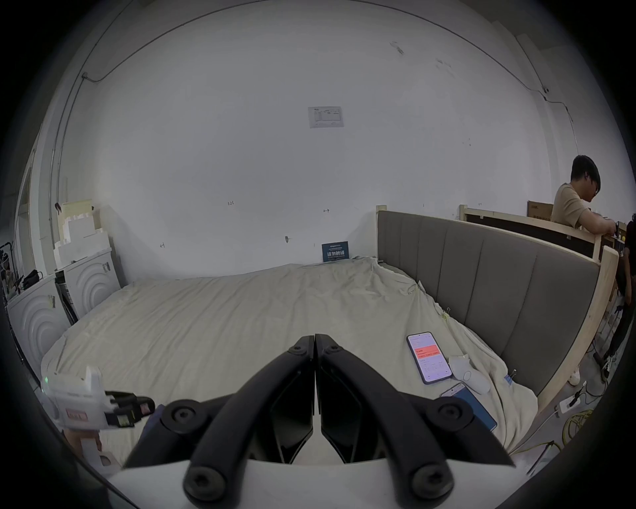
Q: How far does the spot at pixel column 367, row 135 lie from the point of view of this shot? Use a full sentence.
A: Relative to the camera, the spot at pixel column 367, row 135 sits at a depth of 107.2 cm.
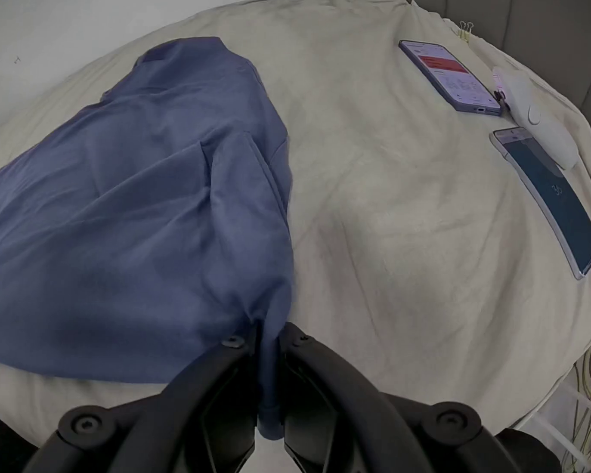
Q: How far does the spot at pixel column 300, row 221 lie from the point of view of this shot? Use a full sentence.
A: Relative to the camera, the spot at pixel column 300, row 221 sits at a depth of 14.5 cm.
